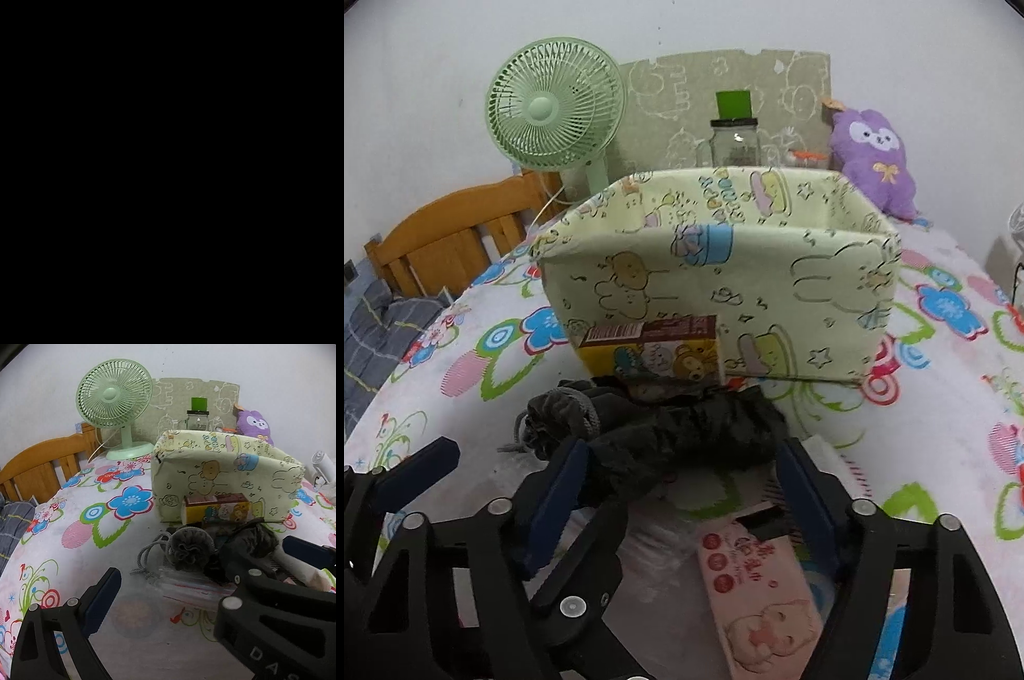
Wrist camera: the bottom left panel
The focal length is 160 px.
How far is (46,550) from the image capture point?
18.1cm

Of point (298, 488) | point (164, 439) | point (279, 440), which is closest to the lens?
point (298, 488)

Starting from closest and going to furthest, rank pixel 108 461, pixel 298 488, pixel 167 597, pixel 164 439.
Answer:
pixel 167 597 → pixel 298 488 → pixel 164 439 → pixel 108 461

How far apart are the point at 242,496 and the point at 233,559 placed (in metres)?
0.10

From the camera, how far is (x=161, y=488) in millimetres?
176

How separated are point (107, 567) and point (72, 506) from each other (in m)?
0.17

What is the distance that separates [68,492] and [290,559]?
1.397ft

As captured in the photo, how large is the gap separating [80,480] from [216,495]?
0.35 m

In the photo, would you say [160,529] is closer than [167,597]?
No

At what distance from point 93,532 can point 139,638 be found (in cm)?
15.5

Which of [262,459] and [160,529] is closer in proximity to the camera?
[262,459]

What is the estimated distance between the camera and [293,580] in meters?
0.12

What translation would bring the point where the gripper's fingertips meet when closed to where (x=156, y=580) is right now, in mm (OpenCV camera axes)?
(-24, 22, 20)

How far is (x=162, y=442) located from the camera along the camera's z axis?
7.76 inches

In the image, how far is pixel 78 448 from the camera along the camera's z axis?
56.5 cm

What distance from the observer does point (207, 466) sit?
156 mm

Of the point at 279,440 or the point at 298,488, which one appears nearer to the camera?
the point at 298,488

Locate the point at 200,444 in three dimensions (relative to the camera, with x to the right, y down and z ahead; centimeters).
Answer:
(5.8, -12.7, 27.7)

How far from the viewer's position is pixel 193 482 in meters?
0.17

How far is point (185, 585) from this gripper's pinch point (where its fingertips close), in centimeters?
2.3

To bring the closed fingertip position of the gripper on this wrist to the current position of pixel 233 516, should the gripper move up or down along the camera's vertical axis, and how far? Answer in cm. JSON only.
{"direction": "up", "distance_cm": 4.1}

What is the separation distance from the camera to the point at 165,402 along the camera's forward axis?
1.664 feet

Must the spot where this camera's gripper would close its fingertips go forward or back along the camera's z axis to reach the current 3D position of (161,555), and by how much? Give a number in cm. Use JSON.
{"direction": "forward", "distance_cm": 4.5}

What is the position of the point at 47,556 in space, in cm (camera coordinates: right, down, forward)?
(-17.3, 5.8, 17.2)

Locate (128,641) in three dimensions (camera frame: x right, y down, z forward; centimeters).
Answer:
(-3.6, 10.6, 9.7)

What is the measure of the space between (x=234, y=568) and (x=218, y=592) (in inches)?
2.27

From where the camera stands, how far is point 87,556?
17.4 centimetres
